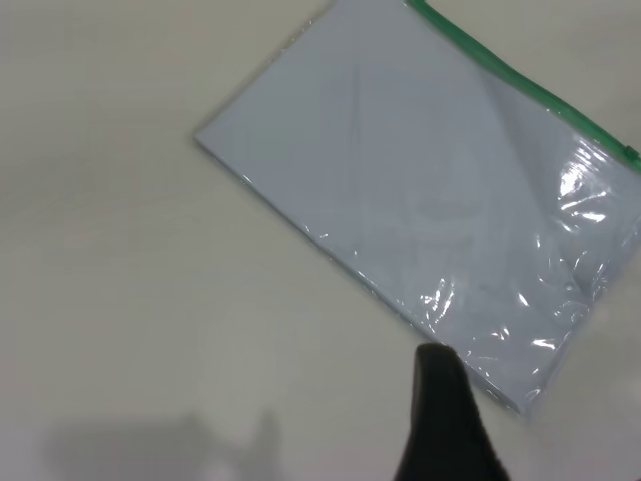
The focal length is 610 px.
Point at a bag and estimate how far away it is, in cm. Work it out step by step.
Pixel: (421, 169)
Edge pixels: (292, 40), (595, 300)
Apparent span = sqrt((595 - 292)^2 + (300 - 40)^2) = 399 px
Physical span: about 30.6 cm
Depth = focal length * physical span / apparent span = 610 * 30.6 / 399 = 46.8 cm
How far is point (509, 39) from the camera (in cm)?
52.7
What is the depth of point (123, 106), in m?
0.45
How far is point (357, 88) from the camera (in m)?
0.49
